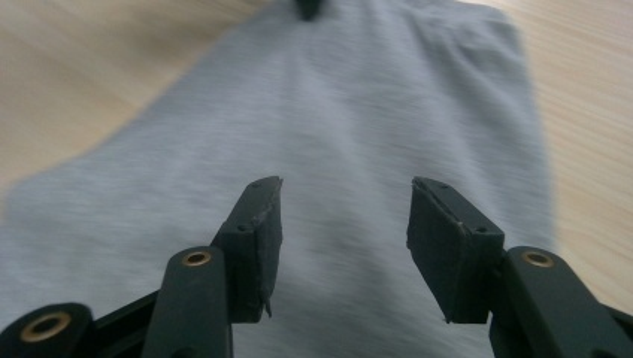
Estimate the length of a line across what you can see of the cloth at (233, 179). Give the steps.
Real size ~ 27.6 cm
Opposite edges: (26, 179), (548, 179)
Size in pixels = 548 - 26 = 522 px
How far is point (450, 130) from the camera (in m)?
0.198
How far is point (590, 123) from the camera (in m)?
0.221
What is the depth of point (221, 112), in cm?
18.9
